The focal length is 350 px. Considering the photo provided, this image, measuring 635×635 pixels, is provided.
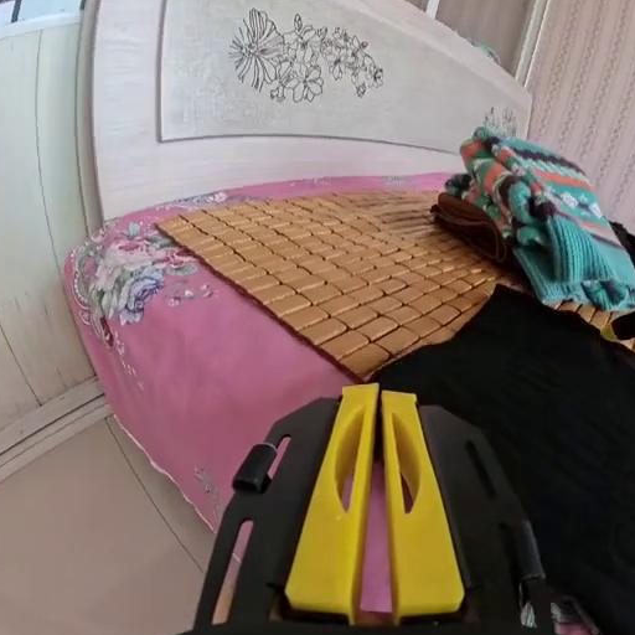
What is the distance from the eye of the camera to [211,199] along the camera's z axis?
0.74 metres

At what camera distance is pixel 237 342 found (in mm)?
329

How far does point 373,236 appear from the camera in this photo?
600 millimetres

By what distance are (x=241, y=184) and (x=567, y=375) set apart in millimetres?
774

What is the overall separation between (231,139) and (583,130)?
6.936 feet

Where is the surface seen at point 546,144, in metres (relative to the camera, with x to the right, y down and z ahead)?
(1.368, -1.182, 1.797)

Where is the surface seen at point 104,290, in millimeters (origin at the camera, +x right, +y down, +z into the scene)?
(-305, -49, 463)

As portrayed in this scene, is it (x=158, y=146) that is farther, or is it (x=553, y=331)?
(x=158, y=146)

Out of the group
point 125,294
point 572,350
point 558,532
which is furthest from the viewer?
point 125,294

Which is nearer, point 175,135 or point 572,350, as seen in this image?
point 572,350

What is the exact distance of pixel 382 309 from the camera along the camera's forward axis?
0.39 m

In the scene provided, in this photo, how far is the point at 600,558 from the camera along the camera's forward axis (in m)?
0.14

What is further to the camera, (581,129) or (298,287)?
(581,129)

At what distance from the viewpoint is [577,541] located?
150 mm

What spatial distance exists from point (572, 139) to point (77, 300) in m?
2.51

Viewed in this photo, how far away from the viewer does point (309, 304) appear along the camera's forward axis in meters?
0.38

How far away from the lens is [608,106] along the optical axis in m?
1.43

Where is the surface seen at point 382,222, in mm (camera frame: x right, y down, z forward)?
(123, -190, 679)

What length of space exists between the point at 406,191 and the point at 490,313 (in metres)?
0.71

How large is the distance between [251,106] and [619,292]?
0.83m

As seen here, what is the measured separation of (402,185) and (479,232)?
54.5 cm

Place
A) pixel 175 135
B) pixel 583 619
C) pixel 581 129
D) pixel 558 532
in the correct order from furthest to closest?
1. pixel 581 129
2. pixel 175 135
3. pixel 558 532
4. pixel 583 619

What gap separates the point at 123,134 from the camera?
585mm
